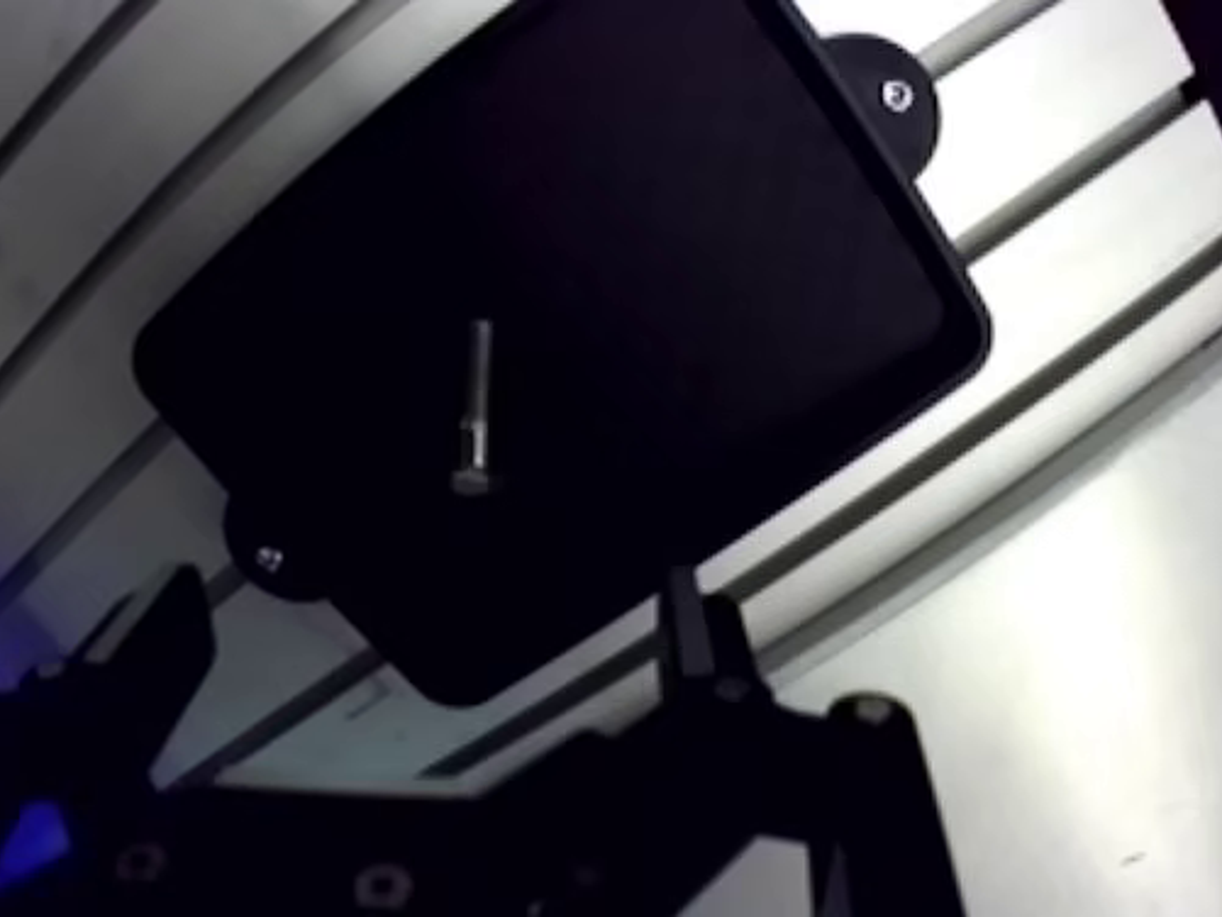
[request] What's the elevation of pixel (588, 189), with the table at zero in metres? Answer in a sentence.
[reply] It's 0.000m up.
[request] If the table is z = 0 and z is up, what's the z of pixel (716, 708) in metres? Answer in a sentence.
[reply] It's 0.146m up.
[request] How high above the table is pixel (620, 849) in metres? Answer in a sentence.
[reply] It's 0.173m up.
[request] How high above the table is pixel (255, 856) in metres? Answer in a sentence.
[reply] Its height is 0.179m.
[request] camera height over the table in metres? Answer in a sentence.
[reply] The camera is at 0.246m.
